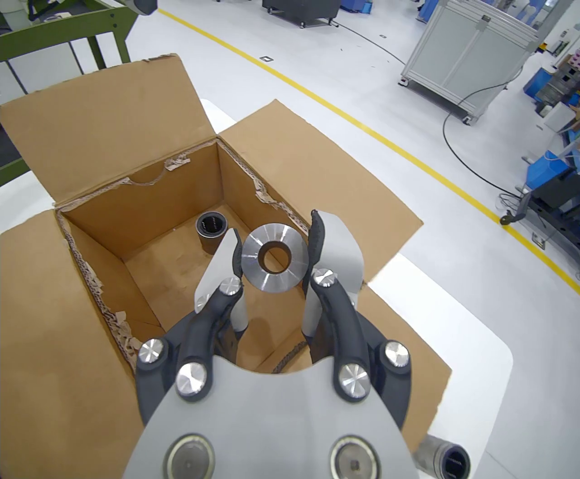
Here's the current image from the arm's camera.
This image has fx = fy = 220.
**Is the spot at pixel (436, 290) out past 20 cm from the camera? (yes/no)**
Yes

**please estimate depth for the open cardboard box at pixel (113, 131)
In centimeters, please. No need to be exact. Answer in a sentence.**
The open cardboard box at pixel (113, 131) sits 26 cm from the camera.

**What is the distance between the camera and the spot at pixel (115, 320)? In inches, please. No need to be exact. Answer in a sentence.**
The camera is separated from the spot at pixel (115, 320) by 8 in.

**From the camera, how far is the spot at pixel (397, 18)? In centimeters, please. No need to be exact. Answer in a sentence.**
From the viewpoint of this photo, the spot at pixel (397, 18) is 395 cm away.

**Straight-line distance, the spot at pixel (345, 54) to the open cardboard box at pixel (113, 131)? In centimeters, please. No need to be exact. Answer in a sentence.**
Taking depth into account, the spot at pixel (345, 54) and the open cardboard box at pixel (113, 131) are 338 cm apart.

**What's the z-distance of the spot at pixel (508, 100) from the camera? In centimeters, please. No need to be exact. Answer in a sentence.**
Seen from the camera, the spot at pixel (508, 100) lies at a depth of 284 cm.

